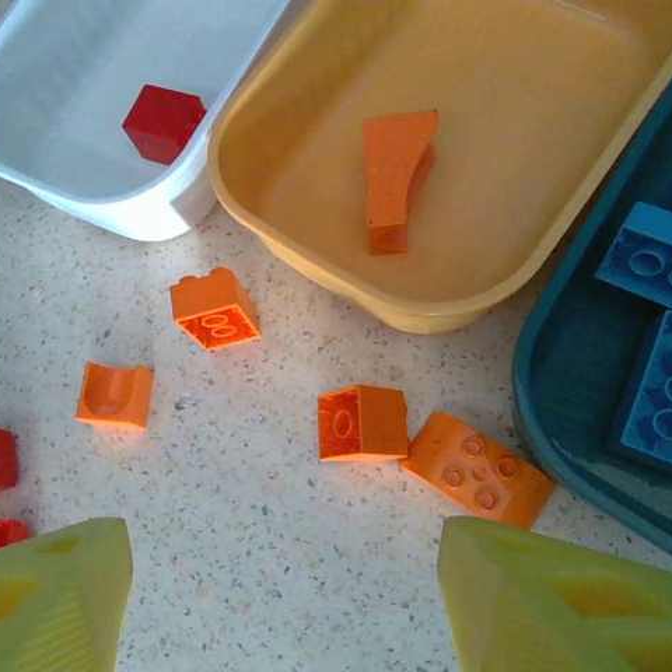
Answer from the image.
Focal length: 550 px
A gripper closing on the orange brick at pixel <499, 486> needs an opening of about 31 millimeters.
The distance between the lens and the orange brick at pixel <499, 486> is 235 millimeters.
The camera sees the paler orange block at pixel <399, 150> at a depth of 274 millimeters.
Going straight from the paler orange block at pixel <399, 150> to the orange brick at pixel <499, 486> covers 166 millimeters.
